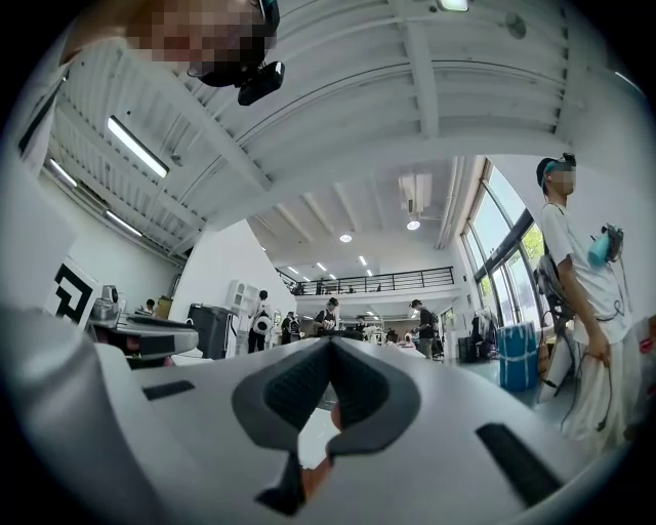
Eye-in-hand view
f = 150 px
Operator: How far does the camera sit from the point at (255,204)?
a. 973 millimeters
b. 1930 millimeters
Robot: b
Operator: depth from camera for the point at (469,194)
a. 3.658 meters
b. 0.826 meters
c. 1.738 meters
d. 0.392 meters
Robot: a
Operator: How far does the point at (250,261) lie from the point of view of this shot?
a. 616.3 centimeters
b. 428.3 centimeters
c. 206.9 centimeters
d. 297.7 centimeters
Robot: b
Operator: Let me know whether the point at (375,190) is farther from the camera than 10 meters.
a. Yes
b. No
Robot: b
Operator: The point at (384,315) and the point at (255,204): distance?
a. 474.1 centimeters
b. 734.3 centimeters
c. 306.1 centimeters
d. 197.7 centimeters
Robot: b
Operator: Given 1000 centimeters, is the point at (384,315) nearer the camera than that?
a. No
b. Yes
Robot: b
